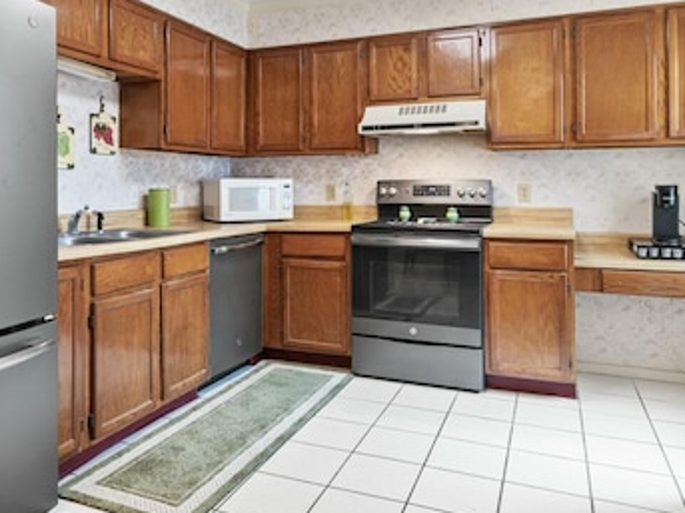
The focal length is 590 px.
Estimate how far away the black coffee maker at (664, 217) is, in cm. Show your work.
Edge pixels: (666, 184), (666, 243)
Actual span ~ 34.7 cm
Span in the image = 243 - 184 = 59 px
Distance from the camera = focal length * actual span / span in the image = 590 * 34.7 / 59 = 347.0 cm
